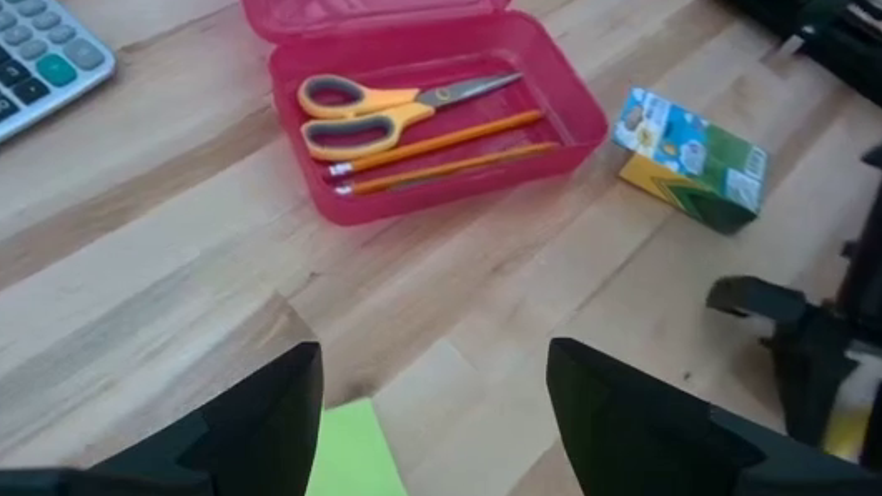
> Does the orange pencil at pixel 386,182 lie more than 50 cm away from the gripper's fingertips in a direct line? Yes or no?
no
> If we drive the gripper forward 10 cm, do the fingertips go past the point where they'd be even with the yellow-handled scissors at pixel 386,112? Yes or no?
no
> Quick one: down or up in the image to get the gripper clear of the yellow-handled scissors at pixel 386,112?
down
